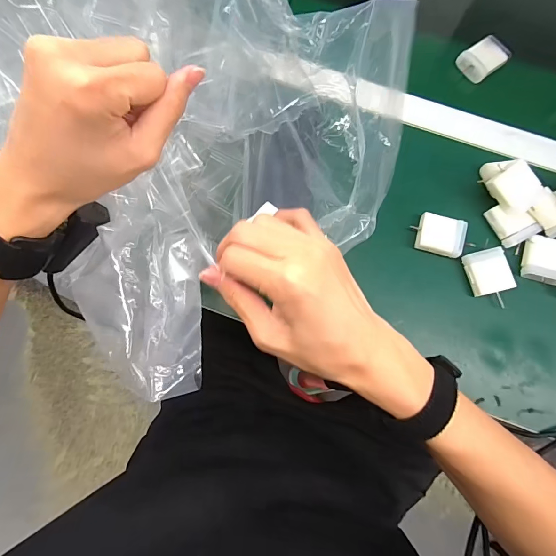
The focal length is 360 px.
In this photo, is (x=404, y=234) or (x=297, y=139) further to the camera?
(x=404, y=234)

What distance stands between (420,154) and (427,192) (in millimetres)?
44

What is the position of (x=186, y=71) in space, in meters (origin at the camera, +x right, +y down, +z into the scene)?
(-0.058, -0.130, 0.221)

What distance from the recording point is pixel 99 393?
106.8 centimetres

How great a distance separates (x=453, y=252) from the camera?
0.399 meters

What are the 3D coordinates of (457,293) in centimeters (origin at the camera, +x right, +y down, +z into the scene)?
(20.2, 1.7, 40.7)

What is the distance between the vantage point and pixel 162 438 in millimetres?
501

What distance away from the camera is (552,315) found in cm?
39.4

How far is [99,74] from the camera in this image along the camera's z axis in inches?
7.16

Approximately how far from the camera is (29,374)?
1.047 meters

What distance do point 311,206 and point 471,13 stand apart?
1808mm

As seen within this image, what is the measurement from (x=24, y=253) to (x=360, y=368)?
240 millimetres

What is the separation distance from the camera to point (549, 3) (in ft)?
4.141

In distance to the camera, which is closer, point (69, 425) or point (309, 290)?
point (309, 290)

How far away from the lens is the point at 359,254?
1.387 ft

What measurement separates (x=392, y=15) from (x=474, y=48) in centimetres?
32.0

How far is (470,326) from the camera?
39.9 centimetres

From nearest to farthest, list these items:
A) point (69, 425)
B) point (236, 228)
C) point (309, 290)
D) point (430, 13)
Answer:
1. point (309, 290)
2. point (236, 228)
3. point (69, 425)
4. point (430, 13)

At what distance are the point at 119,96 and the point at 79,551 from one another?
0.301 metres

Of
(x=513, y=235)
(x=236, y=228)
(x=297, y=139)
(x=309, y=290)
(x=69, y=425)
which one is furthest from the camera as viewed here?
(x=69, y=425)

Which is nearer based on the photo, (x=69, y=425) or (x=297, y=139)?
(x=297, y=139)

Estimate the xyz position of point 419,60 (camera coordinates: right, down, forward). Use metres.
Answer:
(0.356, -0.550, 0.899)

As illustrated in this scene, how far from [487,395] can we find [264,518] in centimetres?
25.8
